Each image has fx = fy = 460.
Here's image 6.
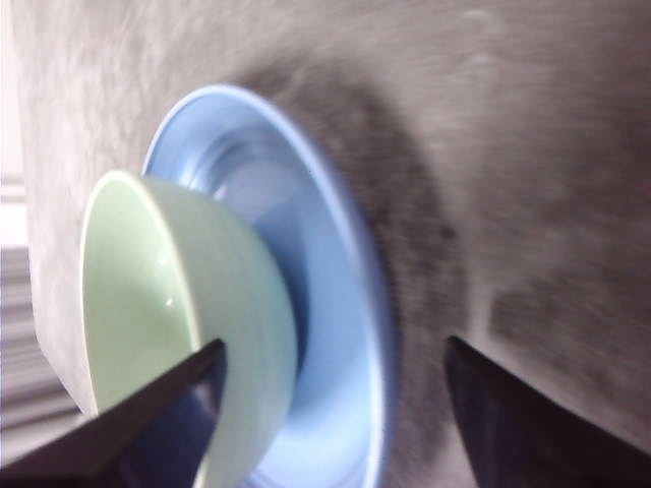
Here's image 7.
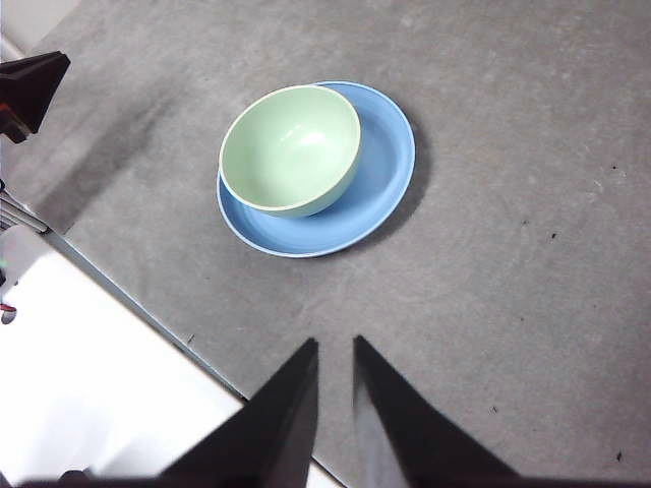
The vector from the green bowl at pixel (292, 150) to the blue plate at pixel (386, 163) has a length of 3.9 inches.
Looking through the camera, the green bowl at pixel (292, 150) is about 18.5 inches away.
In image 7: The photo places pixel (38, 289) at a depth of 19.6 inches.
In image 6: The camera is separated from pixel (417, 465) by 6.1 inches.
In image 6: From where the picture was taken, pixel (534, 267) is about 4.7 inches away.
